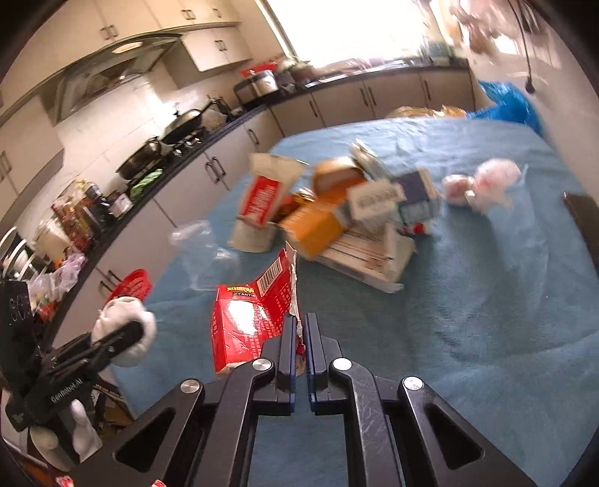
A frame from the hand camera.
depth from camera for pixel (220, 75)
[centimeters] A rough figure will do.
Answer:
160
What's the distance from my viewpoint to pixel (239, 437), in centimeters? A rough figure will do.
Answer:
4
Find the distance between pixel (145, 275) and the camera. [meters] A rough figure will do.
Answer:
0.37
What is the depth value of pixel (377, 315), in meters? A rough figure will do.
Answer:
0.17
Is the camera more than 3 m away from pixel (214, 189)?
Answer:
no
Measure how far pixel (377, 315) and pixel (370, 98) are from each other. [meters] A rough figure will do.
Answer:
1.51
